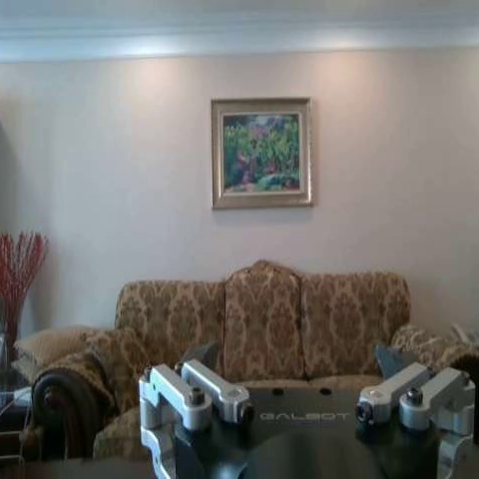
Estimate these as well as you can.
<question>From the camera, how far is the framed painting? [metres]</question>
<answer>Approx. 2.66 m.</answer>
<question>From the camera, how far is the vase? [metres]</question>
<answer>Approx. 2.31 m.</answer>
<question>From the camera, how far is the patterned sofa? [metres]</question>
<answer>Approx. 2.24 m.</answer>
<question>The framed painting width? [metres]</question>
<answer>Approx. 0.81 m.</answer>
